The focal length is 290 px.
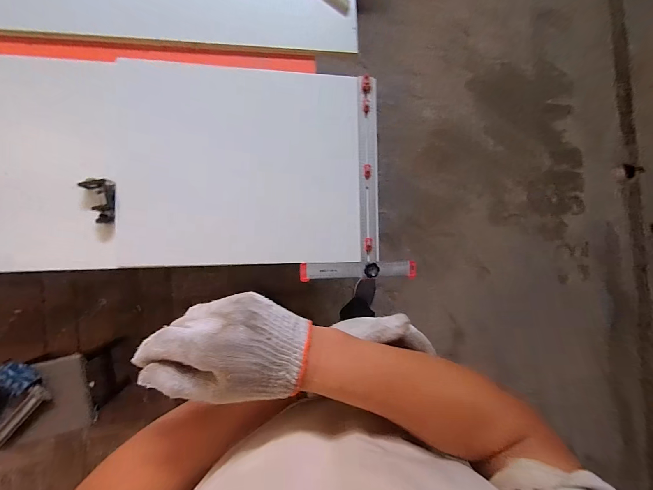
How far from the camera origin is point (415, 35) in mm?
1693

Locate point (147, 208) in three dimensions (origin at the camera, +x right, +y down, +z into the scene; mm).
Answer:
(-556, -113, 910)

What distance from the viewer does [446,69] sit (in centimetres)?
168.2

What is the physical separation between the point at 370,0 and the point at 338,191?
1416 mm

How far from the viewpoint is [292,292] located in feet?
4.725

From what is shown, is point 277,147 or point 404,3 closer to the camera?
point 277,147

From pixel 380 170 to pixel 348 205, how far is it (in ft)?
2.435

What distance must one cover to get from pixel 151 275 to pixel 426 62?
189.5cm

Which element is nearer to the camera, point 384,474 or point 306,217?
point 384,474

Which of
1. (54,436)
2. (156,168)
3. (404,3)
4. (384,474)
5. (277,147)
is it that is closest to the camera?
(384,474)

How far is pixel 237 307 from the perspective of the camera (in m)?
0.262

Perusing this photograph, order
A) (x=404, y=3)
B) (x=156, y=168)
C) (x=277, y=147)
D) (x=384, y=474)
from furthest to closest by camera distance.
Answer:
(x=404, y=3)
(x=277, y=147)
(x=156, y=168)
(x=384, y=474)

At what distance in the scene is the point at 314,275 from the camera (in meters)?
0.939

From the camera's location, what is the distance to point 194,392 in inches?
9.51

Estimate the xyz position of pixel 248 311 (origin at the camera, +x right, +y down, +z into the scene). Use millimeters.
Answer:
(-69, 59, 262)

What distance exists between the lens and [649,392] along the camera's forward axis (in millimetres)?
1691

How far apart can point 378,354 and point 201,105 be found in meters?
0.957

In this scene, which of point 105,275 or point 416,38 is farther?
point 416,38

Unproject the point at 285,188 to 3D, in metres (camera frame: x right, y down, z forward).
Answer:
(-0.146, -0.203, 1.047)

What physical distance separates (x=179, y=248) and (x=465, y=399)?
935 mm

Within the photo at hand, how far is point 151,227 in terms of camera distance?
0.921 m

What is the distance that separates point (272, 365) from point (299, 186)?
0.848m

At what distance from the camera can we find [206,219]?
1.007 meters
